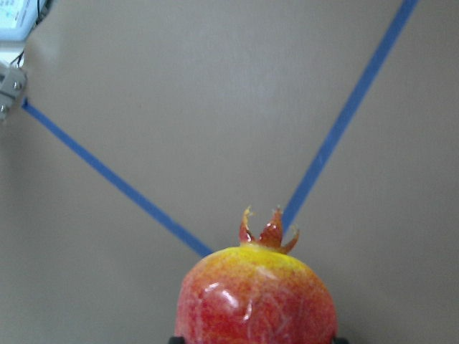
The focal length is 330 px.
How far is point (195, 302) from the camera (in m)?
0.14
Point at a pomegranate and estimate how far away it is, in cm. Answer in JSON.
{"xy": [256, 302], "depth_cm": 12.8}
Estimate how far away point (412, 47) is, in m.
0.26
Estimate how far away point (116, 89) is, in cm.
37.0
